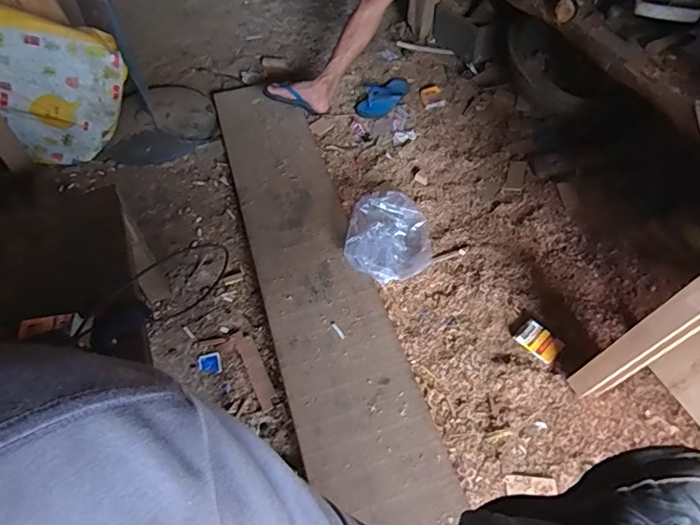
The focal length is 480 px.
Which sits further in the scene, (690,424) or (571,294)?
(571,294)

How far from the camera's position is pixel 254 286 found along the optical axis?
1.231 metres

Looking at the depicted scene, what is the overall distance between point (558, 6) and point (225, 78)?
3.579 ft

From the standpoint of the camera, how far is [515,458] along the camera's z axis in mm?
983

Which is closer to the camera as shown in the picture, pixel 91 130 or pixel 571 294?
pixel 571 294

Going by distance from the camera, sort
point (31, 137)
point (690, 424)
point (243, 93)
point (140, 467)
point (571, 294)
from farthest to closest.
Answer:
point (243, 93), point (31, 137), point (571, 294), point (690, 424), point (140, 467)

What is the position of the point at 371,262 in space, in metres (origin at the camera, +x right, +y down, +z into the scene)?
(0.053, 0.000, 1.195)

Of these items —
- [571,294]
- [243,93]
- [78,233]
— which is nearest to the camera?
[78,233]

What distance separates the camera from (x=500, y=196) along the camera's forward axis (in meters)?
1.396

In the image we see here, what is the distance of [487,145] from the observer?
153.5cm

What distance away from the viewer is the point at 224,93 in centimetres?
164.7

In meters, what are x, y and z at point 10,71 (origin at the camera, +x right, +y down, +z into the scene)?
(-0.866, -0.488, 1.201)

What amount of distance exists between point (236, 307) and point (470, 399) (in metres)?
0.590

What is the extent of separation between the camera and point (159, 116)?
1496 millimetres

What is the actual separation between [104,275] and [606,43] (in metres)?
1.168

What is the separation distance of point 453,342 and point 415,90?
3.236ft

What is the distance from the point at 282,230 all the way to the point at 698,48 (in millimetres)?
1028

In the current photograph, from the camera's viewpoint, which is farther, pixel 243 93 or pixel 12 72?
pixel 243 93

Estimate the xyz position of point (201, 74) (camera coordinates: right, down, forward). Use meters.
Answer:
(-0.537, -0.680, 1.721)

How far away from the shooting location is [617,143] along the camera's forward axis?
1.376 m

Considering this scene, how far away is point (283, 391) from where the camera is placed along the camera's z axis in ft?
3.524

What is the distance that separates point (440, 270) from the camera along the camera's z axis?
4.098 feet

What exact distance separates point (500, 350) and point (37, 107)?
1.324 meters
